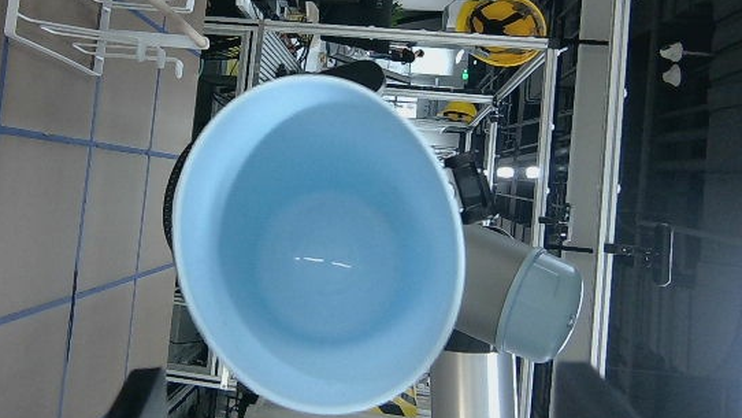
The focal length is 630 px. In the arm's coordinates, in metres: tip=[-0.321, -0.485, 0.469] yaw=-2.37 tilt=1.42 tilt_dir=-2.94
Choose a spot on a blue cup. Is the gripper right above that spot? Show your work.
Blue cup: pixel (321, 254)
Spot straight below the gripper: (357, 378)
Error right in the picture ≈ 0.048 m, ignoring height (the point only appears left of the landing spot because of the viewpoint)
Error up in the picture ≈ -0.010 m, ignoring height (the point only appears above the landing spot because of the viewpoint)
Picture right, in the arm's axes = (cos(yaw), sin(yaw)) = (cos(-2.37), sin(-2.37)) = (-0.717, -0.697)
Picture up, in the arm's axes = (-sin(yaw), cos(yaw)) = (0.697, -0.717)
Move = error right × picture right + error up × picture up = 0.048 × (-0.717, -0.697) + (-0.010) × (0.697, -0.717) = (-0.041, -0.026) m
Goal = tip + move = (-0.321, -0.485) + (-0.041, -0.026) = (-0.362, -0.511) m
Distance to move = √((-0.041)² + (-0.026)²) = 0.049 m
Lined up (within 0.02 m)? 0.049 ≥ 0.02, so no
